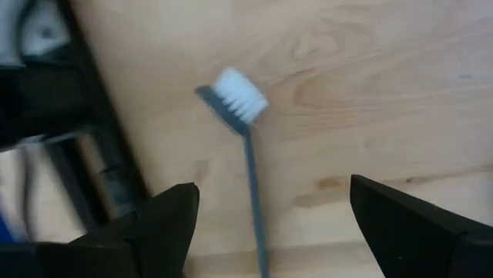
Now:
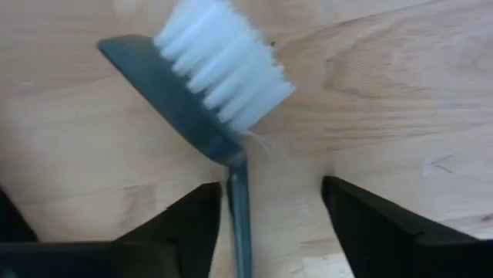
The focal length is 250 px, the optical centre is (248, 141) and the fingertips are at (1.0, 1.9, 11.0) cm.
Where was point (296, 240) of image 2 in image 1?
[290, 195]
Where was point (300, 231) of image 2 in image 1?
[291, 189]
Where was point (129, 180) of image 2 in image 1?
[196, 155]
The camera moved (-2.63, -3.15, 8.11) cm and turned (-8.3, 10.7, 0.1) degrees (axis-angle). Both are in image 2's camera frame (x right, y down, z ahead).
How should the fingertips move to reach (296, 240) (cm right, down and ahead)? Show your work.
In image 1: (290, 195)
Lens distortion: small
Without the rotation = (290, 195) rotated by (8.3, -10.7, -0.1) degrees = (243, 157)
Disparity in y = 157 - 240 = -83 px
Pixels from centre = 157 - 141 = 16 px
Depth = (focal length · move down - pixels from centre · move ahead) / disparity = (250 · (-3.15) - 16 · 8.11) / (-83) = (-787.5 - 129.76) / (-83) = -917.26 / (-83) = 11.1 cm
Right of the camera = (x - centre x) · depth / focal length = (296 - 248) · 11.1 / 250 = 2.1 cm
Down from the camera = (y - centre y) · depth / focal length = (240 - 141) · 11.1 / 250 = 4.4 cm
Offset = (right, down, depth) - fingertips = (2.1, 4.4, 11.1) - (1.0, 1.9, 11.0) = (1.1, 2.5, 0.1) cm
Would the fingertips close on that exact spot? no
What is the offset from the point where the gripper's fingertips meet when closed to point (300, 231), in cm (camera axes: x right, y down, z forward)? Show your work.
In image 1: (291, 189)
Lens distortion: small
Without the rotation = (291, 189) rotated by (8.3, -10.7, -0.1) degrees = (244, 152)
Disparity in y = 152 - 231 = -79 px
Pixels from centre = 152 - 141 = 11 px
Depth = (focal length · move down - pixels from centre · move ahead) / disparity = (250 · (-3.15) - 11 · 8.11) / (-79) = (-787.5 - 89.21) / (-79) = -876.71 / (-79) = 11.1 cm
Right of the camera = (x - centre x) · depth / focal length = (300 - 248) · 11.1 / 250 = 2.3 cm
Down from the camera = (y - centre y) · depth / focal length = (231 - 141) · 11.1 / 250 = 4.0 cm
Offset = (right, down, depth) - fingertips = (2.3, 4.0, 11.1) - (1.0, 1.9, 11.0) = (1.3, 2.1, 0.1) cm
Would the fingertips close on that exact spot? no
